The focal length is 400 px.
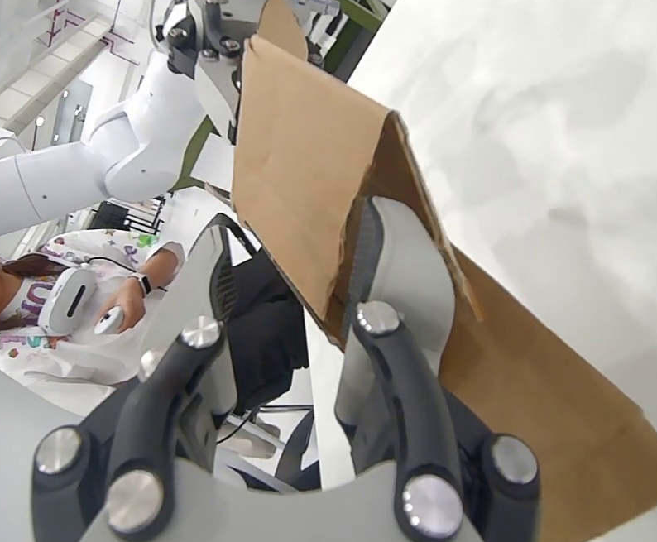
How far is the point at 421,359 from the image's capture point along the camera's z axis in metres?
0.08

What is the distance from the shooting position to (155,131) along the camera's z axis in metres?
0.41

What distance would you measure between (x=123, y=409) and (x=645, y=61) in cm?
31.0

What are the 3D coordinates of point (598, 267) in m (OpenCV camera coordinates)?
(0.152, -0.002, 0.227)

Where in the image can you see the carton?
(312, 165)

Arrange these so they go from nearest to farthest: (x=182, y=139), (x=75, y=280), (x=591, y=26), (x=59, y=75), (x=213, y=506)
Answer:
1. (x=213, y=506)
2. (x=591, y=26)
3. (x=182, y=139)
4. (x=75, y=280)
5. (x=59, y=75)

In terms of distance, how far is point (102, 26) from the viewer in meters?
5.45

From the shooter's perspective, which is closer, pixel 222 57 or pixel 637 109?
pixel 222 57

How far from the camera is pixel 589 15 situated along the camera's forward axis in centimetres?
25.8

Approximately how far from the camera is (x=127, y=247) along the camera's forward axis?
996mm

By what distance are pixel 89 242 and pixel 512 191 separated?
1.00 metres

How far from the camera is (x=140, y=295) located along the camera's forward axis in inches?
35.89

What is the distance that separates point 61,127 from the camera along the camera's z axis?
5378 mm

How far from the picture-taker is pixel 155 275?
0.97 metres

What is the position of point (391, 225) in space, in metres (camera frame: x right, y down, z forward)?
(0.016, -0.012, 0.101)

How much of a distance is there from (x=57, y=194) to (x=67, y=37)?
7.05m

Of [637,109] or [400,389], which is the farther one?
[637,109]

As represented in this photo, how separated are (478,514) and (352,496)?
21 millimetres
